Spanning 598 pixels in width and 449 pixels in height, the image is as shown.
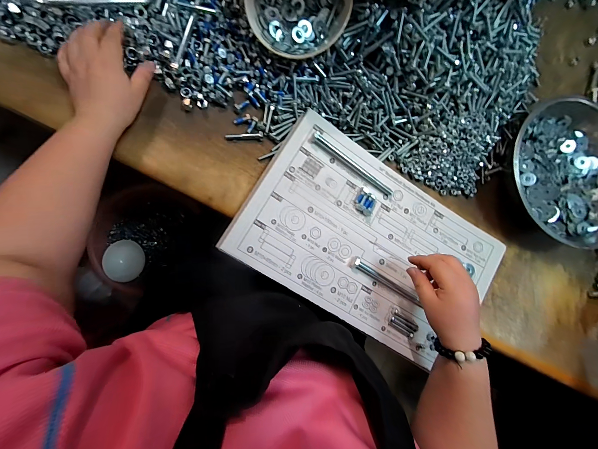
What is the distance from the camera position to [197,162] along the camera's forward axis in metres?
0.374

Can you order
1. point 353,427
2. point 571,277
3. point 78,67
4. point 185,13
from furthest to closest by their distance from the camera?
point 571,277 → point 185,13 → point 78,67 → point 353,427

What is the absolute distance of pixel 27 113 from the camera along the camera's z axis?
0.332m

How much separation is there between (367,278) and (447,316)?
0.384 feet

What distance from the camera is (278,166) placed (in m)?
0.363

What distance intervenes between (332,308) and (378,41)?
1.289 ft

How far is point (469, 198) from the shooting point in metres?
0.456

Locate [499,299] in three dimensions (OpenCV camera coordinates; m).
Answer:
(0.360, 0.135, 0.461)

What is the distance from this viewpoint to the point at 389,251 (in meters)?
0.400

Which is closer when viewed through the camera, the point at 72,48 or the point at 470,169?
the point at 72,48

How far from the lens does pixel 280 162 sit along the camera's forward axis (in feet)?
1.193

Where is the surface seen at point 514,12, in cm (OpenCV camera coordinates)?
(32.1, -31.6, 38.3)

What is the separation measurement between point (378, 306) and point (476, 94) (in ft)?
1.197

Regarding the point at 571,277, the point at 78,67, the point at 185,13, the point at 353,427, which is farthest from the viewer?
the point at 571,277

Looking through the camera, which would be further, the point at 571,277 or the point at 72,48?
the point at 571,277

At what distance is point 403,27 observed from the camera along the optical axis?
35.2 centimetres

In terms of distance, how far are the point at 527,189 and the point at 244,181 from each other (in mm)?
487

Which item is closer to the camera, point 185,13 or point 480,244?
point 185,13

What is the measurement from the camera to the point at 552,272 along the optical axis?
0.488 meters

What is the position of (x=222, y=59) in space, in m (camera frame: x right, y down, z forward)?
(-0.114, -0.244, 0.381)

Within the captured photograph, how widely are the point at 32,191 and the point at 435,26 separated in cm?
50.6

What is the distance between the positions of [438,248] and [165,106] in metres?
0.470

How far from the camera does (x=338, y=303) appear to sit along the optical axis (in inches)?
14.78
